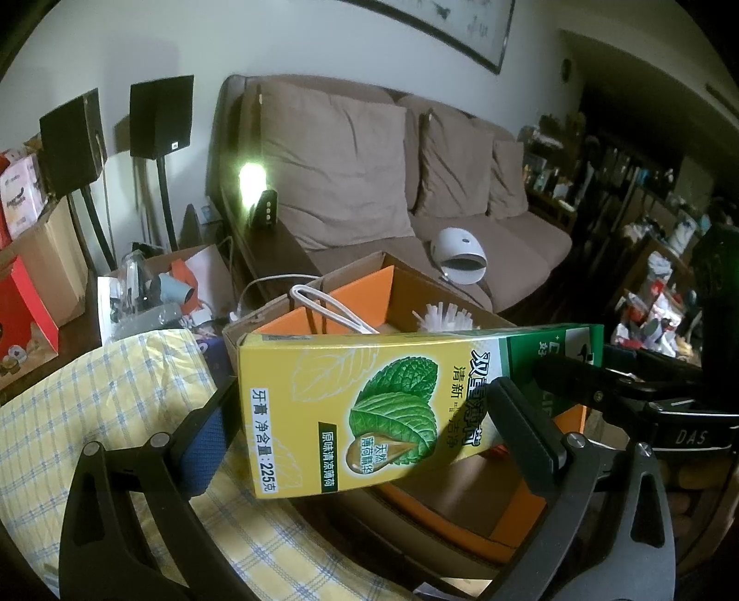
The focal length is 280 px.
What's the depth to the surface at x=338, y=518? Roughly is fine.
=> Approximately 21 cm.
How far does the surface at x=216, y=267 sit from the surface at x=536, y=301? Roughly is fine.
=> Approximately 176 cm.
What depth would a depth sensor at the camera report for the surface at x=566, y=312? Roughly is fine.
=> Approximately 161 cm.
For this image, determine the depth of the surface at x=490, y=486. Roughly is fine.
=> Approximately 22 cm.
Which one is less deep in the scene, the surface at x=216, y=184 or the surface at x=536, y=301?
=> The surface at x=216, y=184.
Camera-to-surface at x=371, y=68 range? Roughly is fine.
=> Approximately 91 cm.
